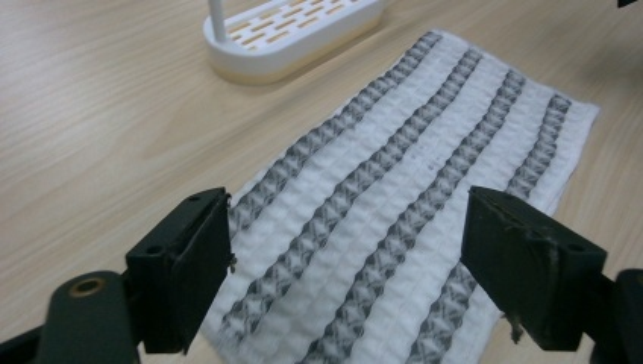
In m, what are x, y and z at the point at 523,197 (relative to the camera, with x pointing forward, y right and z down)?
(0.194, 0.120, 0.009)

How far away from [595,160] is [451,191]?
113 mm

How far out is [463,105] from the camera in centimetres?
23.5

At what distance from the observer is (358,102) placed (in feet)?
0.751

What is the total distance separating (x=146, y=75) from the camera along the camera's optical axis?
0.227 m

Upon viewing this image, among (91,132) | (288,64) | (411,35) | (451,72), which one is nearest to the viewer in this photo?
(91,132)

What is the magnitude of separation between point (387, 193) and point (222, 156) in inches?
3.87

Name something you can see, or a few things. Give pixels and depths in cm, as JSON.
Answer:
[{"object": "cloth", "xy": [395, 175], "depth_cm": 19.6}]

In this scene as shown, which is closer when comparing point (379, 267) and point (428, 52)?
point (379, 267)

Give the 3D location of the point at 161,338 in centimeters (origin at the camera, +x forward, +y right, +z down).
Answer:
(6.8, -3.3, 3.3)

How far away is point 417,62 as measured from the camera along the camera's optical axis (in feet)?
0.847

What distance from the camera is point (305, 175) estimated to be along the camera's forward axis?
0.626 feet

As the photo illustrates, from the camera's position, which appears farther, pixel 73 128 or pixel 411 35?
pixel 411 35

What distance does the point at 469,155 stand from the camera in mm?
209

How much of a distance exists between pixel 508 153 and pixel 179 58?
0.238 metres

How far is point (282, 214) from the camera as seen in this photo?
175mm

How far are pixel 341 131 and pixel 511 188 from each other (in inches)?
4.28

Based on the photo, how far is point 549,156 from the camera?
0.703 ft
